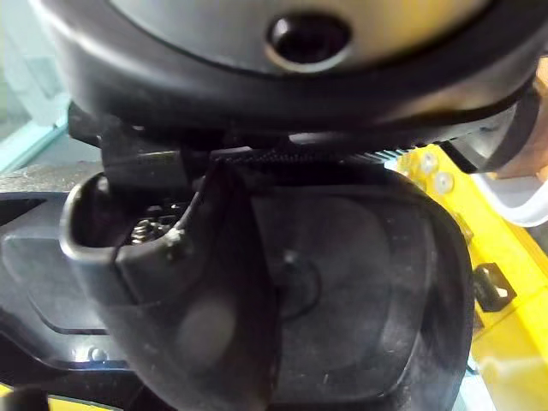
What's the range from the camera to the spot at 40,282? 12.7 centimetres.
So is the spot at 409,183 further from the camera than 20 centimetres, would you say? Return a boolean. False
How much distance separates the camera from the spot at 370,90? 5.0 centimetres.
